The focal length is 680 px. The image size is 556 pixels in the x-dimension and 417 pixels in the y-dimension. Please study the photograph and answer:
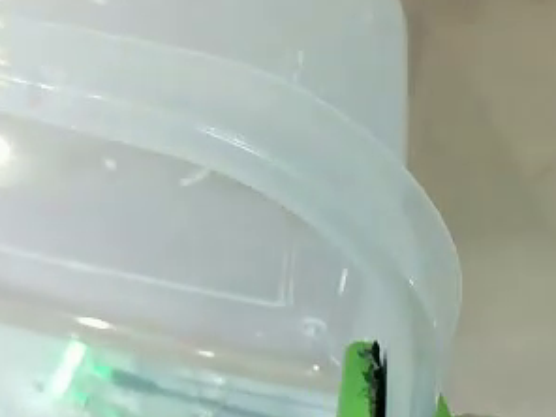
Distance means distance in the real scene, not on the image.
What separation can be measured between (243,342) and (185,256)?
0.043 m

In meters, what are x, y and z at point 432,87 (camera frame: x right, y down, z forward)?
(0.040, -0.032, 0.172)

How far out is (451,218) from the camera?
7.79 inches

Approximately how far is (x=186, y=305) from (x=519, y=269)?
0.388 ft

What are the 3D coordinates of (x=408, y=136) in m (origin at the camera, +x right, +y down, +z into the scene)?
(0.035, -0.020, 0.183)

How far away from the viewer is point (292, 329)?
0.238 meters

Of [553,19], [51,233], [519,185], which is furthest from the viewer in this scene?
[51,233]

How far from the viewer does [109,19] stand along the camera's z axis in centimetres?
17.7

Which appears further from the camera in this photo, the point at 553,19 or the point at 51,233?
the point at 51,233

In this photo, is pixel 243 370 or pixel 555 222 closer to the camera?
pixel 555 222

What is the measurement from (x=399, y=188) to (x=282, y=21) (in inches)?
2.23

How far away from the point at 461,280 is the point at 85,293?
0.473 feet

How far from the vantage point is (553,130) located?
169 mm

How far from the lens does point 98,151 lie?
212mm

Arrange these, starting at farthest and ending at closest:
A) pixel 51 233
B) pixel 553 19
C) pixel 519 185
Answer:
pixel 51 233 > pixel 519 185 > pixel 553 19

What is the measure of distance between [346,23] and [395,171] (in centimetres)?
4.4

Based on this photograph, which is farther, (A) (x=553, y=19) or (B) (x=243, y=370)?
(B) (x=243, y=370)

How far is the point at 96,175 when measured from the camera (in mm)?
219

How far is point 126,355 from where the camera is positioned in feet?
0.910

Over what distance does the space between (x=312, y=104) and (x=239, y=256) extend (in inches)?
2.63

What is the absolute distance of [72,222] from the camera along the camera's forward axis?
0.776 ft

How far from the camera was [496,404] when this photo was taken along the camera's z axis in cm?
24.9

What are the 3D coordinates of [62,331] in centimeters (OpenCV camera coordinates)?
(-9.4, 5.2, 28.2)
